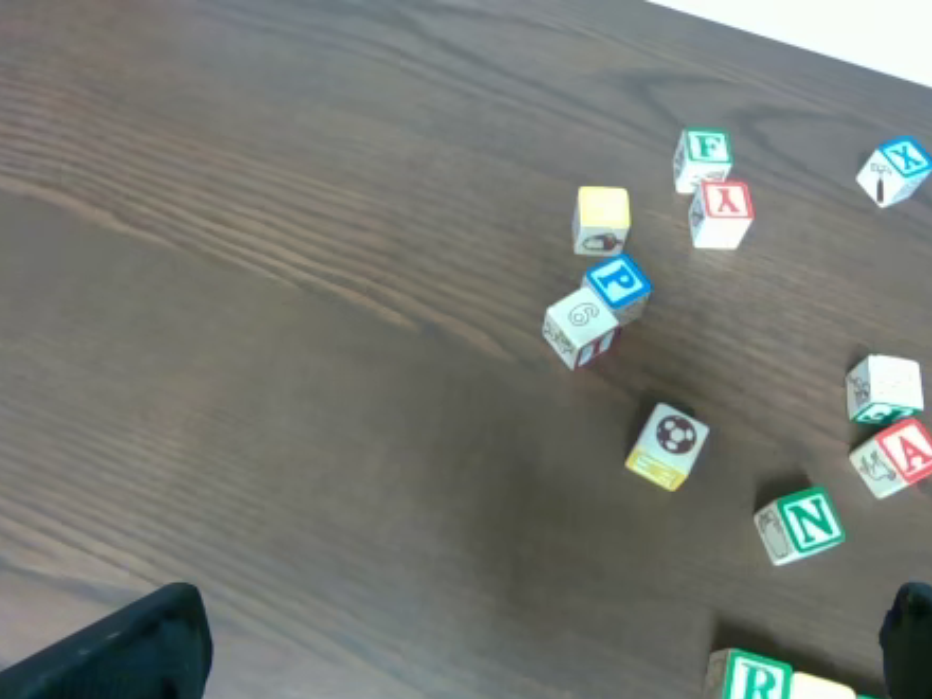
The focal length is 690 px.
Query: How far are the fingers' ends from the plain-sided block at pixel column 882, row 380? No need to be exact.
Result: 14 inches
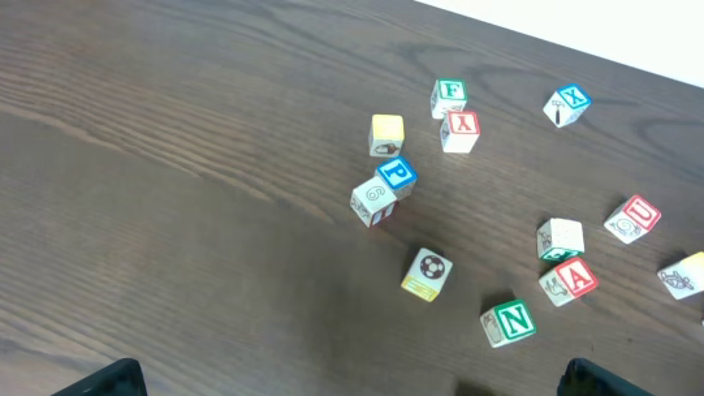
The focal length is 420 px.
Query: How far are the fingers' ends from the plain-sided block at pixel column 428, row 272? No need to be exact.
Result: 11 inches
